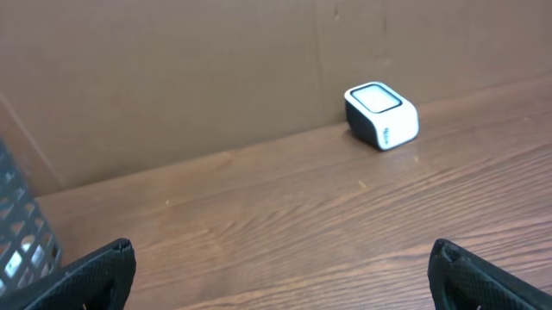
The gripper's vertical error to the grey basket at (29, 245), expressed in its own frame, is 16 centimetres down.
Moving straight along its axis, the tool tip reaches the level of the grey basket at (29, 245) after 16 centimetres.
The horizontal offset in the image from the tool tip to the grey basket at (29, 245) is 28 centimetres left.
